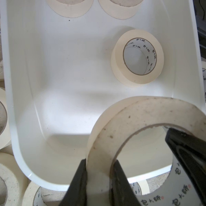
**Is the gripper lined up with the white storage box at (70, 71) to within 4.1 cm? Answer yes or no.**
no

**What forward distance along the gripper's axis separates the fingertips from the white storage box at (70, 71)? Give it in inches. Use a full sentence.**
Looking down the gripper's axis, the fingertips are behind the white storage box at (70, 71) by 8.0 in.

